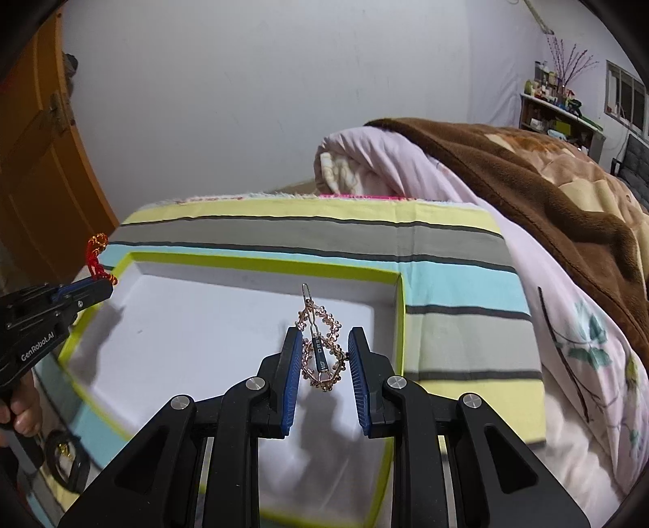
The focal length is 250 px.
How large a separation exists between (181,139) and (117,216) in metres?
0.586

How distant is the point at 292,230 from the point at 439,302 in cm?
16.0

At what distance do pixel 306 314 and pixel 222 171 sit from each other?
118.9cm

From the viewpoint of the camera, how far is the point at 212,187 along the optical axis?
1.133 m

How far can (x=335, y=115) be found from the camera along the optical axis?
1.060 metres

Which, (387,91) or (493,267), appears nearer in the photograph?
(493,267)

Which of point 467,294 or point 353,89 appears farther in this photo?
point 353,89

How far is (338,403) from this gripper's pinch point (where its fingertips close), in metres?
0.042

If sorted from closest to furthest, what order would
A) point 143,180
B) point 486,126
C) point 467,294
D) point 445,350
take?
point 445,350
point 467,294
point 486,126
point 143,180

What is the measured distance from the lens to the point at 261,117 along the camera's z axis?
97.0 cm

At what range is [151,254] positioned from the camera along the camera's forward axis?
21.1 cm

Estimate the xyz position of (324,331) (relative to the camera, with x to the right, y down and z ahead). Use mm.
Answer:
(1, 34, 142)

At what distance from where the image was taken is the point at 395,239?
0.227 meters

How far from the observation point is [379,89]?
1002 millimetres

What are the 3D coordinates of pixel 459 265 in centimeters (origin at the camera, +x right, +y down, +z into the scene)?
(11.8, -0.6, 19.4)

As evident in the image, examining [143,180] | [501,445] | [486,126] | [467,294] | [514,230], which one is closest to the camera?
[501,445]

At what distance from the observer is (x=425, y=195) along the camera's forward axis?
352 mm

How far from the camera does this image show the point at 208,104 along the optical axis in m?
0.842

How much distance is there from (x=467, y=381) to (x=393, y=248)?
0.132 metres

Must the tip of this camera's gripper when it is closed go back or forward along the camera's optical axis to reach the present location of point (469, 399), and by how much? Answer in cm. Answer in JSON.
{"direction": "back", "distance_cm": 6.8}

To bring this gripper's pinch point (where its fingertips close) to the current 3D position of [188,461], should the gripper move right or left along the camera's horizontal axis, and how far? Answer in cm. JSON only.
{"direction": "left", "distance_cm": 3.8}

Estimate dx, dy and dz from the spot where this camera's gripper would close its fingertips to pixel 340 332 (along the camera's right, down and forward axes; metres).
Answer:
(0.010, 0.004, 0.038)

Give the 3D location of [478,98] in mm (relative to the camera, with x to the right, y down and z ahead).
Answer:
(1035, -1160, 1121)

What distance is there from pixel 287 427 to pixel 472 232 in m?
0.243

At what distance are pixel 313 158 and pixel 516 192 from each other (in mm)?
1044

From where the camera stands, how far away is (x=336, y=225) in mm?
254
